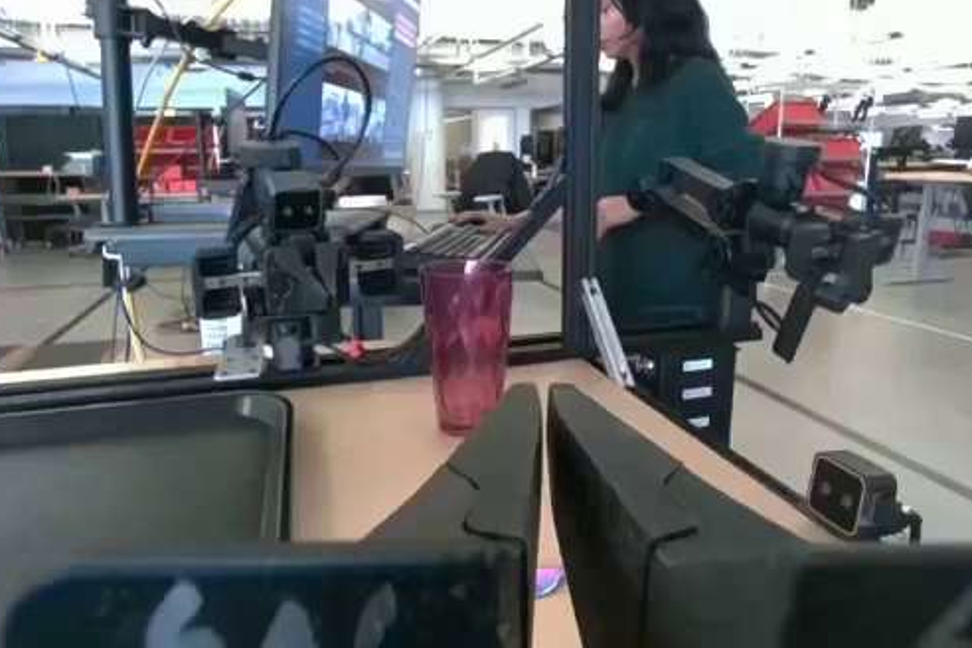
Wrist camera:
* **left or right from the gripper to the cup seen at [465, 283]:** left
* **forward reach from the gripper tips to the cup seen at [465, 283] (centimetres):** 41.6
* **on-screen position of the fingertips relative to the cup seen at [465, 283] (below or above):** below
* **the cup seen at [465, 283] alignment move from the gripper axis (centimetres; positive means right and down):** -2.9, 11.7
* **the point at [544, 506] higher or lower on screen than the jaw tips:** lower
